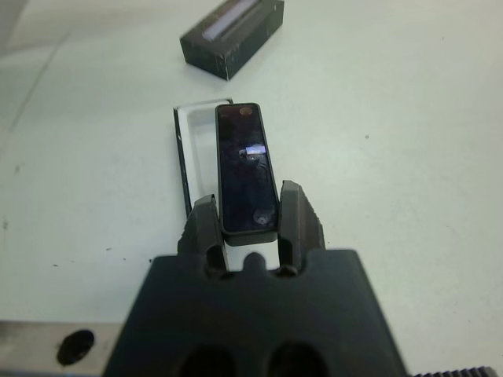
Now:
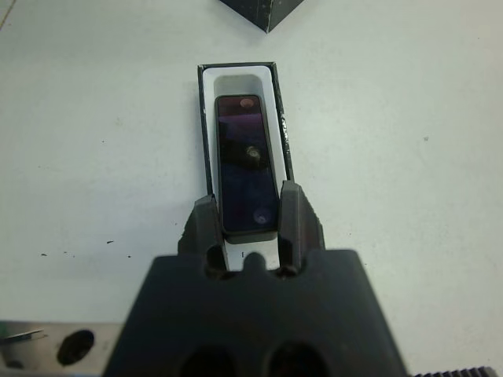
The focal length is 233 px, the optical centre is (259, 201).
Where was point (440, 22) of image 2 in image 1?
[369, 49]
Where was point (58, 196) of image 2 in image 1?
[65, 222]
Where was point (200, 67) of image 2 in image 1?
[174, 109]
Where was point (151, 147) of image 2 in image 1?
[140, 175]
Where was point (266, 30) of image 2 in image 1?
[227, 78]
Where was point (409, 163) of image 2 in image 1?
[358, 159]
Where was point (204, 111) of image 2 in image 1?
[181, 141]
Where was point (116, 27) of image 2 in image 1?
[111, 92]
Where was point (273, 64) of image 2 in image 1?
[230, 99]
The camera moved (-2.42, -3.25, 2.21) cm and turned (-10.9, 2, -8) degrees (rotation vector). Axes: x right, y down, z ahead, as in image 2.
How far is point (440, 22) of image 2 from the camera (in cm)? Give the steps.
In image 1: (369, 49)
Lens distortion: too large to triangulate
Depth by eye ≈ 19.7 cm
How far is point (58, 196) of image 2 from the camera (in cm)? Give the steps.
In image 1: (65, 222)
Lens distortion: small
With the camera's turn undone = (65, 222) rotated by (10.9, -2, 8) degrees = (50, 149)
Parallax in y = 149 − 196 = -47 px
Pixels from centre = 149 − 201 = -52 px
Depth = (focal length × move down − pixels from centre × move ahead) / parallax = (233 × (-3.25) − (-52) × 2.21) / (-47) = (-757.25 − (-114.92)) / (-47) = -642.33 / (-47) = 13.7 cm
